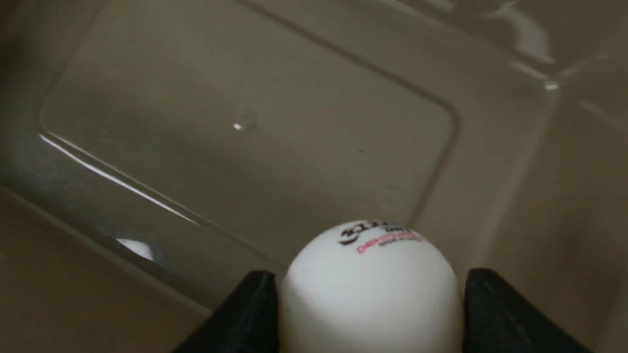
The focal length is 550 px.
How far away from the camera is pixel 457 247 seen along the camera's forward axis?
0.768 ft

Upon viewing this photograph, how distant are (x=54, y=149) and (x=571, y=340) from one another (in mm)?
241

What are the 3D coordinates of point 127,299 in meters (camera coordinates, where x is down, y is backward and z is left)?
(0.049, -0.224, 0.073)

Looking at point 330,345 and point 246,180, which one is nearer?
point 330,345

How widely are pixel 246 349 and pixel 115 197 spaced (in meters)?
0.181

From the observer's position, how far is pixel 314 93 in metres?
0.253

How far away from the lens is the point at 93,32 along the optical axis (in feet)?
0.883

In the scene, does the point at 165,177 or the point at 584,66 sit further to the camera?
the point at 165,177

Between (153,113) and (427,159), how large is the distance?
0.127 meters

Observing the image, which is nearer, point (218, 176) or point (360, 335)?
point (360, 335)

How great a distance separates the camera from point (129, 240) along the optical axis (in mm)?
250

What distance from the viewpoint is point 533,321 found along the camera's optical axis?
89mm

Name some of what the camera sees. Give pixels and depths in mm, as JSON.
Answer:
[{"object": "white table tennis ball", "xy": [369, 299], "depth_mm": 97}]

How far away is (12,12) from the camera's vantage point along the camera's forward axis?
0.878 ft

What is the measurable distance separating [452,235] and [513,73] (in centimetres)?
8.0

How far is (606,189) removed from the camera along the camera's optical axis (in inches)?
6.96

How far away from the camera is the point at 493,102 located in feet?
0.800

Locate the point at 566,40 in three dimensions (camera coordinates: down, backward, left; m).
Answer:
(-0.055, -0.216, -0.102)
